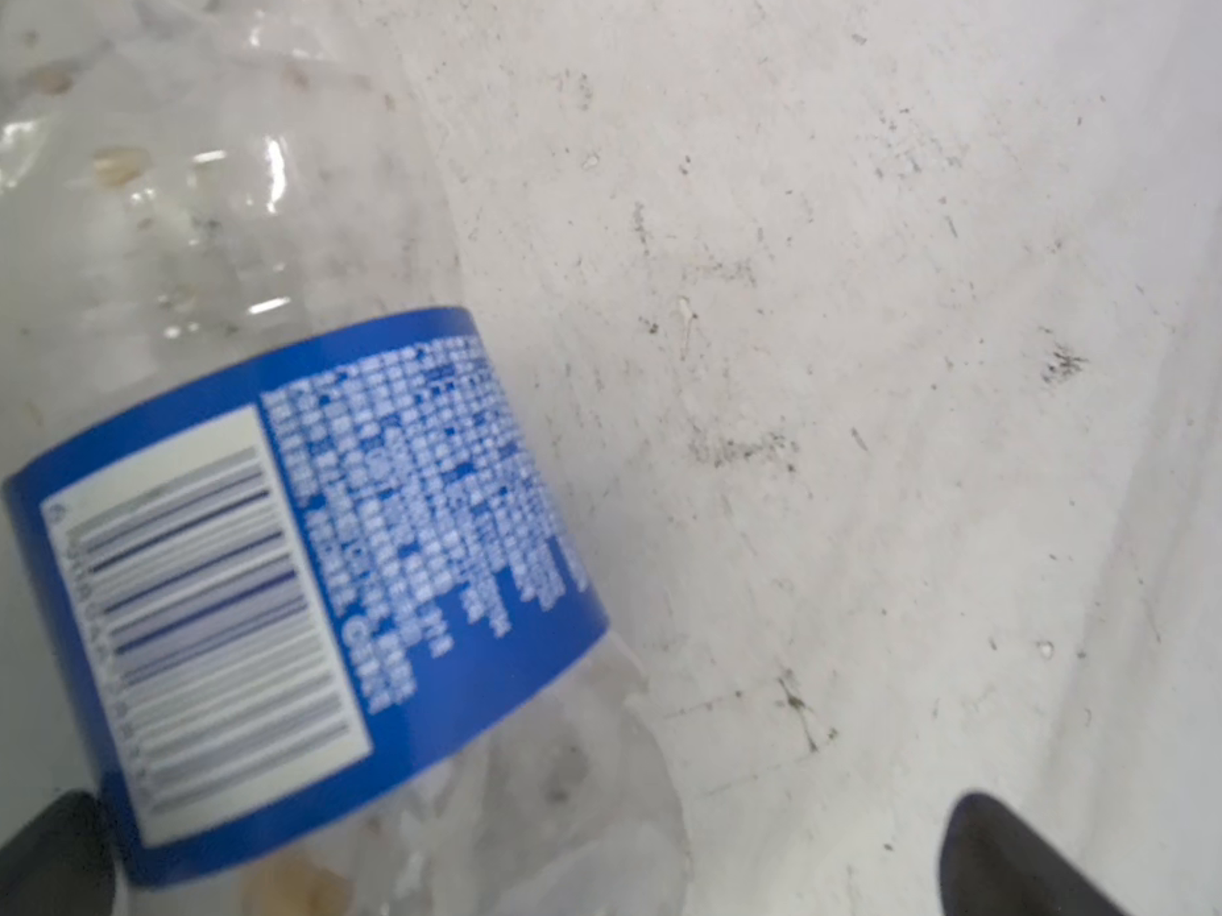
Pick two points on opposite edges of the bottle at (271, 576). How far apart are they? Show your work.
Real span ≈ 5.2 cm
Edges: (57, 651), (541, 482)
Span in the image = √((541 - 57)² + (651 - 482)²) = 513 px
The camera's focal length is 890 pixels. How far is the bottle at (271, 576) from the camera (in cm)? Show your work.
Depth = focal length × real span / span in the image = 890 × 5.2 / 513 = 9.0 cm
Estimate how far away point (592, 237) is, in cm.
17.1
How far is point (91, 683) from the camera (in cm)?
8.1
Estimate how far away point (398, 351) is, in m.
0.098
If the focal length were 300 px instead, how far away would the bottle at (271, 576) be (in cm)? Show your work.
Depth = focal length × real span / span in the image = 300 × 5.2 / 513 = 3.0 cm
